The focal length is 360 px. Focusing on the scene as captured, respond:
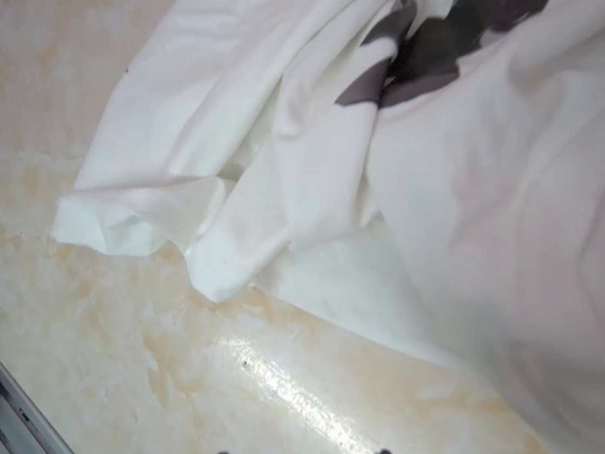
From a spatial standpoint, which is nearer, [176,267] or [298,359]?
[298,359]

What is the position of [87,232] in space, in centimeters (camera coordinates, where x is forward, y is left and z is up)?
(21.7, 12.9, -0.4)

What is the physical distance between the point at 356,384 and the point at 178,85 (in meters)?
0.220

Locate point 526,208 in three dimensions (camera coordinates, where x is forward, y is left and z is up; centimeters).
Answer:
(13.9, -8.4, 0.6)

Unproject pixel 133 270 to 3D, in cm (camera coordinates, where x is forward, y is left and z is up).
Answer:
(25.9, 12.2, -3.0)

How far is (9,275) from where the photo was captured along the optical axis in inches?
12.28

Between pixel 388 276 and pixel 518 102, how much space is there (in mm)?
93

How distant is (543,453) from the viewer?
0.156m

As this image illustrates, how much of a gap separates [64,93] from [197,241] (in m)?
0.198

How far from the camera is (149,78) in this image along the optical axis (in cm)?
27.6

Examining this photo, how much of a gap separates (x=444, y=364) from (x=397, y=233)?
0.247 ft

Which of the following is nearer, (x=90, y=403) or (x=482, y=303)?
(x=482, y=303)

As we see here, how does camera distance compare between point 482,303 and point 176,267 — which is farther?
point 176,267

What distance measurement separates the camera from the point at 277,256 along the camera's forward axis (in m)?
0.218

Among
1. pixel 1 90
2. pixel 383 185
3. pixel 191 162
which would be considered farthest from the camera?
pixel 1 90

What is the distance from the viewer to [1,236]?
32.2 centimetres

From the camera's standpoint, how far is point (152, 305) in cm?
24.9

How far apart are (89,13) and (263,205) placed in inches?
9.42

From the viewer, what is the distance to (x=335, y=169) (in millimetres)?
157

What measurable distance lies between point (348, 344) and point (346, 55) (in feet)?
0.446

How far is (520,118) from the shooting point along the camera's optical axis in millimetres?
138

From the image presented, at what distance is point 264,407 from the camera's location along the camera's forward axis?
209mm

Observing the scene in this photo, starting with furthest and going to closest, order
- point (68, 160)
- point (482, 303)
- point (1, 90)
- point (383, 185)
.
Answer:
1. point (1, 90)
2. point (68, 160)
3. point (383, 185)
4. point (482, 303)
